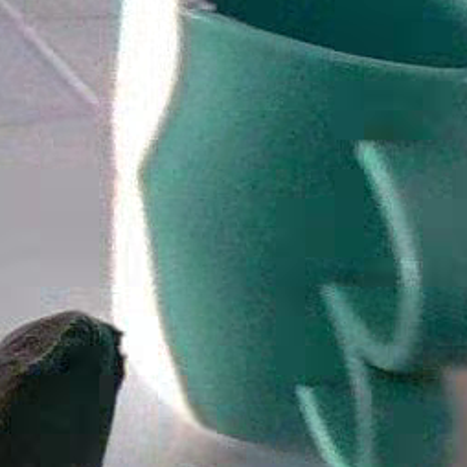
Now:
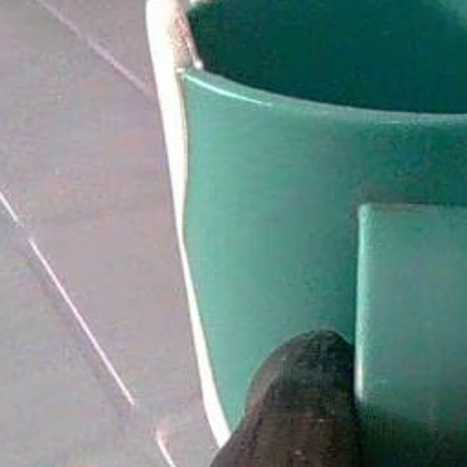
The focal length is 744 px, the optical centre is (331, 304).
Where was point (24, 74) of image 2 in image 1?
out of view
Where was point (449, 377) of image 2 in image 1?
moved
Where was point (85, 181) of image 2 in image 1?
out of view
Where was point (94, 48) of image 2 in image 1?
out of view
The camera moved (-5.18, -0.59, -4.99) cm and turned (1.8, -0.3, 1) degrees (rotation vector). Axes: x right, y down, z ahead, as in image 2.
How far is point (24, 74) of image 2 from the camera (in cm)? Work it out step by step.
Match in image 1: out of view, so can't triangulate
Depth ≈ 40.8 cm
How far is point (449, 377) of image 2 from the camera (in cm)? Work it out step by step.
Match in image 1: it moved, so can't triangulate
Depth ≈ 7.3 cm
